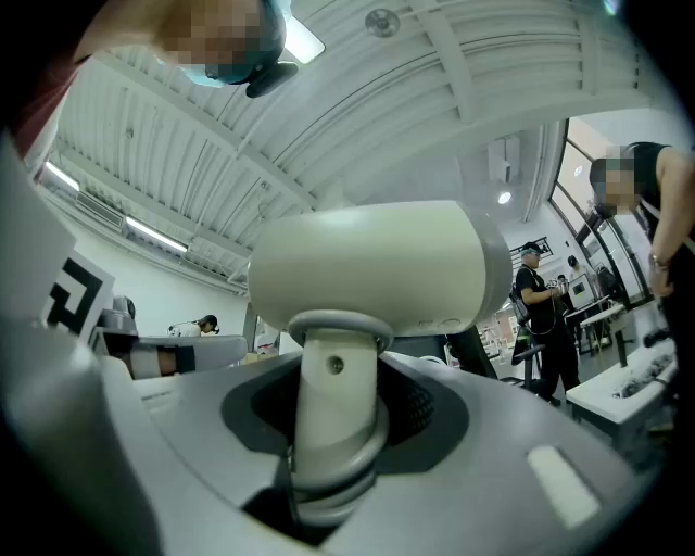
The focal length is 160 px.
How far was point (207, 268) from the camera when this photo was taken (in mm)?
3271

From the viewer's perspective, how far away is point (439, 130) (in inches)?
43.83

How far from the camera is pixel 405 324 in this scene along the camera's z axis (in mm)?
80

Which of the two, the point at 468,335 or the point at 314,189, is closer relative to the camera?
the point at 468,335

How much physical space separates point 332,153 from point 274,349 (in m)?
2.35

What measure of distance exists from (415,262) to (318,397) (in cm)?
7.7

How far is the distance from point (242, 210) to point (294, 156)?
1.12 meters

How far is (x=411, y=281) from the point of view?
7.0cm

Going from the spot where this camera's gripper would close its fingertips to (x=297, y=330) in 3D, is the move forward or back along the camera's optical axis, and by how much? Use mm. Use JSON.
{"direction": "back", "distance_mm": 26}

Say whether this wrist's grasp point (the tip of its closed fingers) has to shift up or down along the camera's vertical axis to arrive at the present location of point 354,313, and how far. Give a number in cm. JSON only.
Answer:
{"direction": "up", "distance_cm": 3.4}

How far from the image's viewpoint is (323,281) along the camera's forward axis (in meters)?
0.07

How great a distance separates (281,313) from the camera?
8.5 cm

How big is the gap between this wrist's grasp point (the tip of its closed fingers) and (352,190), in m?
1.77

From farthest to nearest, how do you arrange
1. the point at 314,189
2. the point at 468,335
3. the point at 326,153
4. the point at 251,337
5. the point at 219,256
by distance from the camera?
the point at 219,256 → the point at 251,337 → the point at 314,189 → the point at 326,153 → the point at 468,335

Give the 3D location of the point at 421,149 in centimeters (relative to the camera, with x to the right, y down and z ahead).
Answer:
(67.3, -111.7, 121.0)

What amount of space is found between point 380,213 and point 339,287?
1.66 inches

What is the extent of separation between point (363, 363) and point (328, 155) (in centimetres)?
189.5

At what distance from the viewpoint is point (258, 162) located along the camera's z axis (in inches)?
51.73

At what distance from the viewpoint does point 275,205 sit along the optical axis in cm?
201.2

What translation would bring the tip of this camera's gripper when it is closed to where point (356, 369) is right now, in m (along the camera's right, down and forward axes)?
(0.011, -0.008, -0.036)

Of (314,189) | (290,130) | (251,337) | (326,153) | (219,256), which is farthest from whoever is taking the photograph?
(219,256)

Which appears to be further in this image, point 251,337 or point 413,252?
point 251,337

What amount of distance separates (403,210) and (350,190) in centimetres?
175.3

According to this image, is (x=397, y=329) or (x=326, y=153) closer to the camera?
(x=397, y=329)

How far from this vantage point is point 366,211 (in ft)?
0.27

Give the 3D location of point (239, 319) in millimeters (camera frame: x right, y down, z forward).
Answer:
(-2743, 1195, 3683)

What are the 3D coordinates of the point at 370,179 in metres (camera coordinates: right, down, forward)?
(0.235, -0.931, 1.512)
